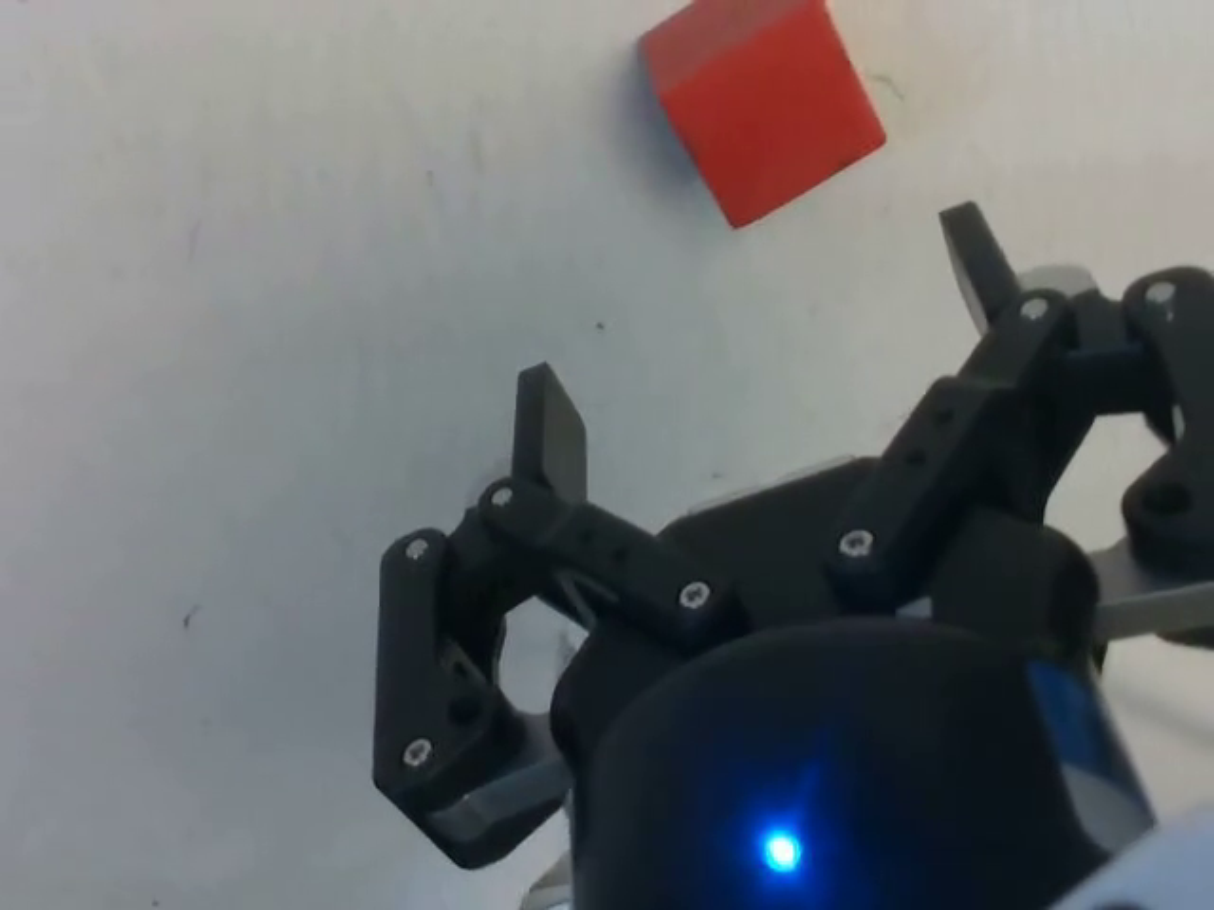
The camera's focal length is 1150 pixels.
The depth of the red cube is 0.315 metres.
